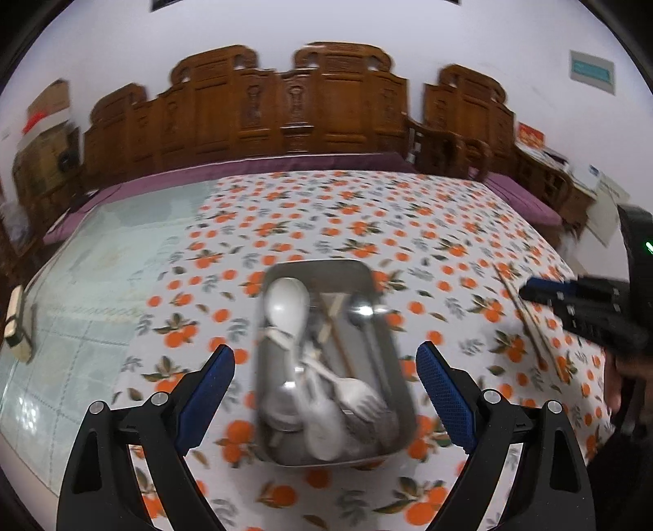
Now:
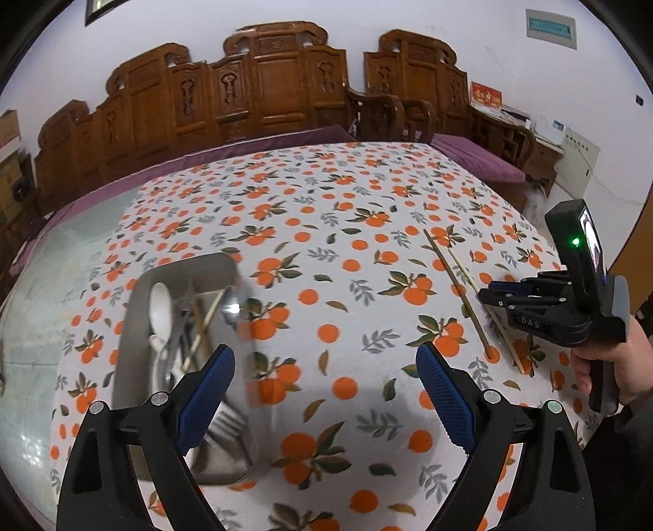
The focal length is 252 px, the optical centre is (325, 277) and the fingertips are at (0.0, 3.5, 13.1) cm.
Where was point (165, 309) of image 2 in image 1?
[296, 304]
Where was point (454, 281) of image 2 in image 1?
[517, 307]
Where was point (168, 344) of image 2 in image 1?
[296, 337]
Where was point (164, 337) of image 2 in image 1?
[289, 329]
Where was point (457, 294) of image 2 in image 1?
[519, 318]
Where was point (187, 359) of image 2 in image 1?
[318, 351]
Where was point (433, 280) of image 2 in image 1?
[502, 305]
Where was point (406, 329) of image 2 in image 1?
[488, 339]
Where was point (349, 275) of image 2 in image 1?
[443, 294]
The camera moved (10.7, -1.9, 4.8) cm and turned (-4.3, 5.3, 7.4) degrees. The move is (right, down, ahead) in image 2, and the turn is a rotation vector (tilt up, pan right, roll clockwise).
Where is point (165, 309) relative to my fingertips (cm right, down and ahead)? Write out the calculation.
Same point in image 1: (296, 304)
Lens distortion: too large to triangulate
Depth ≈ 21.2 cm
Right of the camera ≈ -15.9 cm
Down from the camera ≈ 3.2 cm
From the fingertips = (right, down, depth) − fingertips = (-15.9, 3.2, 21.2) − (0.0, 3.5, 13.1) = (-15.9, -0.3, 8.1) cm
Would the fingertips close on that exact spot? no
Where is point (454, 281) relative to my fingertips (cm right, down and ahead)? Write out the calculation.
Same point in image 1: (517, 307)
Lens distortion: too large to triangulate
Depth ≈ 27.9 cm
Right of the camera ≈ 15.8 cm
Down from the camera ≈ 0.4 cm
From the fingertips = (right, down, depth) − fingertips = (15.8, 0.4, 27.9) − (0.0, 3.5, 13.1) = (15.8, -3.1, 14.8) cm
Would the fingertips close on that exact spot? no
